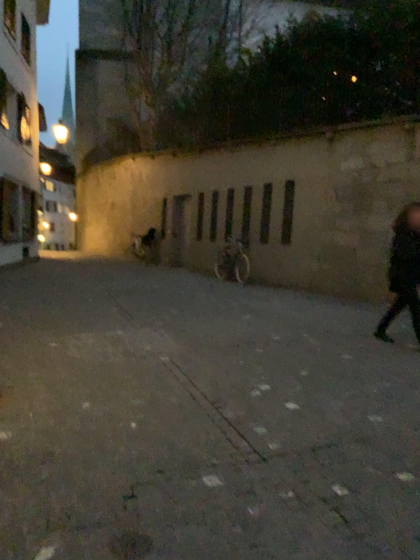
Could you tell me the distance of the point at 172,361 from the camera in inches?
184

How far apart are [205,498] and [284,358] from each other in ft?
8.34

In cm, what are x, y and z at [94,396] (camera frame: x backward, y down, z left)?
(-369, 96, 91)

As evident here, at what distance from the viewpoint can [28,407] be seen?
3.43 metres

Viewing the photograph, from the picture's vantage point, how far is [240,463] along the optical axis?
275 centimetres

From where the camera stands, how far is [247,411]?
3.51 metres

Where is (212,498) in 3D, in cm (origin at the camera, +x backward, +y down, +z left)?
(-238, 114, -2)

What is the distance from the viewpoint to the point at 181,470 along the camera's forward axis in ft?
8.66

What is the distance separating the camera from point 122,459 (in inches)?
107

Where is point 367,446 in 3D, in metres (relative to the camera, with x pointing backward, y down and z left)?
(-2.99, 1.11, -1.02)

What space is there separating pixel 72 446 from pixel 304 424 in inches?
61.9

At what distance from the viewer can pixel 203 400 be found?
145 inches

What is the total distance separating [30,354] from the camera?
185 inches

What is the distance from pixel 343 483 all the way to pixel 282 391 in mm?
1360

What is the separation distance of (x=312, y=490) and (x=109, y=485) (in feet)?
3.55

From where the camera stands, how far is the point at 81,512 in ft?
7.23
